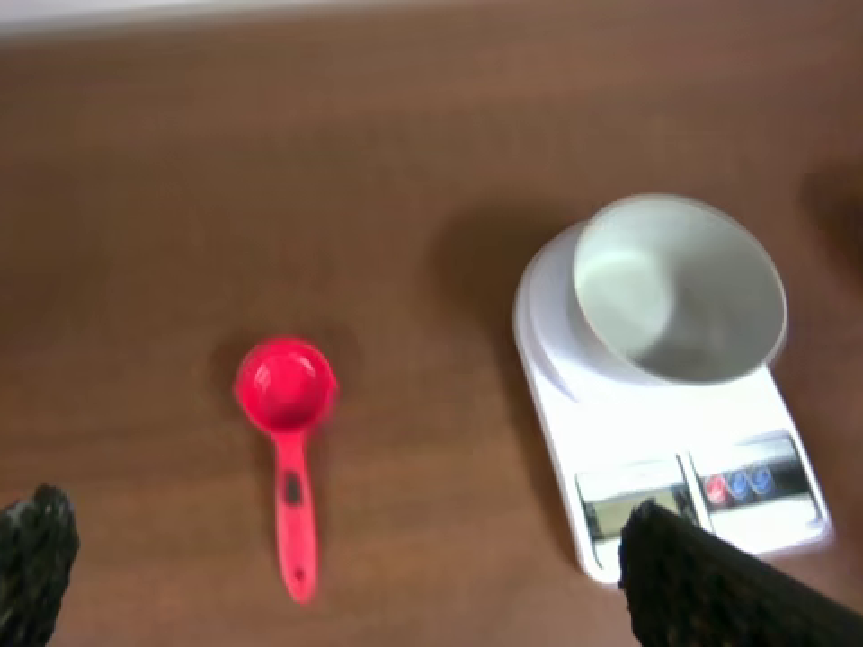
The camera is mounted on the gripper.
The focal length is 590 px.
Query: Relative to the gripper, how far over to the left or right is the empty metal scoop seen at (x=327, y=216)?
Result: No empty metal scoop visible
Query: Does the bowl seen at (x=676, y=290) lie closer than 30 inches to the tips of the claw? Reply YES or NO.
Result: YES
